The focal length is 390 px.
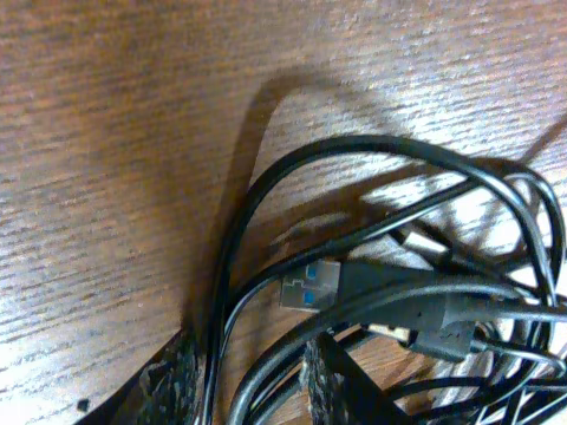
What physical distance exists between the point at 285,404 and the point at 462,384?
0.216 ft

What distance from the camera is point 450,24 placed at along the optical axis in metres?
0.080

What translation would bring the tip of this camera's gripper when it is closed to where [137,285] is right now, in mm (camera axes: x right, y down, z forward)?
(-25, -18, -13)

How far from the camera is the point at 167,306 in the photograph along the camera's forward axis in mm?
87

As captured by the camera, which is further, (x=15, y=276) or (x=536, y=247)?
(x=536, y=247)

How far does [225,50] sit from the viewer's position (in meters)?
0.066

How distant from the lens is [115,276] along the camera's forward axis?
0.079 metres

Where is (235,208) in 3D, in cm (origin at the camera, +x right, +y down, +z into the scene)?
(-1.0, -0.1, 8.2)

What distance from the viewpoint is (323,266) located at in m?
0.096

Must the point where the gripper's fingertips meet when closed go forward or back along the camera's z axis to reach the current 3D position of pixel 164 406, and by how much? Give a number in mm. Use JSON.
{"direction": "back", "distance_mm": 33}

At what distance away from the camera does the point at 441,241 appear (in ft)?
0.356

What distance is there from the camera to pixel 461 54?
0.276 feet

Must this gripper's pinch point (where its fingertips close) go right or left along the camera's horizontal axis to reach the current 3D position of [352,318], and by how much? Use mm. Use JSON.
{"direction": "right", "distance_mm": 24}

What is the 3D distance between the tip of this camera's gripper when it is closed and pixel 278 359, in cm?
0.6

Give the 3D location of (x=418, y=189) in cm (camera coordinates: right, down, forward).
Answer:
(3.4, -0.6, 9.8)

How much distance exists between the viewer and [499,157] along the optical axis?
0.339 feet

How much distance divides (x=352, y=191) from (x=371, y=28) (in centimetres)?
3.5

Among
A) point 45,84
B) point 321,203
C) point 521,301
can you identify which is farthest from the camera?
point 521,301

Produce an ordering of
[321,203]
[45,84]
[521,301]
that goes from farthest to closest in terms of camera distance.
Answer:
1. [521,301]
2. [321,203]
3. [45,84]

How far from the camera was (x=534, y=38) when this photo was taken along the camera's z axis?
0.089 m

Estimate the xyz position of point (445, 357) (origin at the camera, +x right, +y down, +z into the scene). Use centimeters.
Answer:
(4.5, 4.0, 10.8)

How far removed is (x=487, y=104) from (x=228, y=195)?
65mm

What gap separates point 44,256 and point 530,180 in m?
0.120

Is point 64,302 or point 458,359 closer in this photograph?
point 64,302

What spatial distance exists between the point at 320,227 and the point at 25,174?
0.062m

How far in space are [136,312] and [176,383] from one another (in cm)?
2.2
